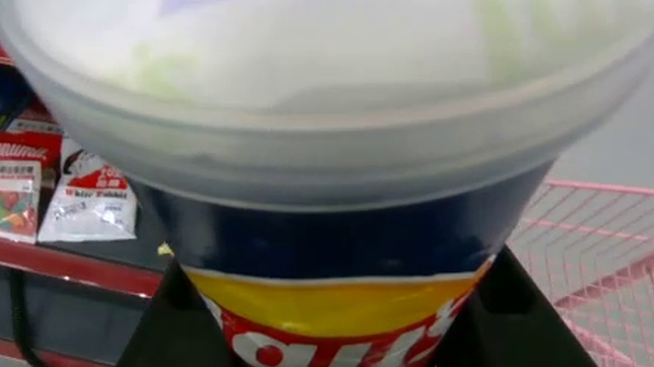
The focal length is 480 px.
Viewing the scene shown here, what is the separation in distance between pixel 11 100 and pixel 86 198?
0.857 feet

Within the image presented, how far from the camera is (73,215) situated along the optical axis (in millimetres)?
675

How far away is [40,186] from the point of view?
2.260 feet

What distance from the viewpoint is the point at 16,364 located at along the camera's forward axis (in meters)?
1.003

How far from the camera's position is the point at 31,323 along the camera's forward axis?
0.995m

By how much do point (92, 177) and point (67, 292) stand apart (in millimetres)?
482

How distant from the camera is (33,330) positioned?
0.987 m

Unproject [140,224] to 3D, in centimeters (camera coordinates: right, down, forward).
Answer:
(-27.9, 6.3, 70.2)

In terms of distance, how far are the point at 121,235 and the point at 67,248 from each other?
81 millimetres

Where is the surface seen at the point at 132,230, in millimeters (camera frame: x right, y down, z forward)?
(-288, 70, 688)

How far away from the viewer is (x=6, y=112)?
30.02 inches

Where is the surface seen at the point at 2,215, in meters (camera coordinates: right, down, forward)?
(-0.476, 0.048, 0.670)

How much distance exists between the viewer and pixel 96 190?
68.7 centimetres

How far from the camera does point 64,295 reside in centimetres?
103.0

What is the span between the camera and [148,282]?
0.680 meters
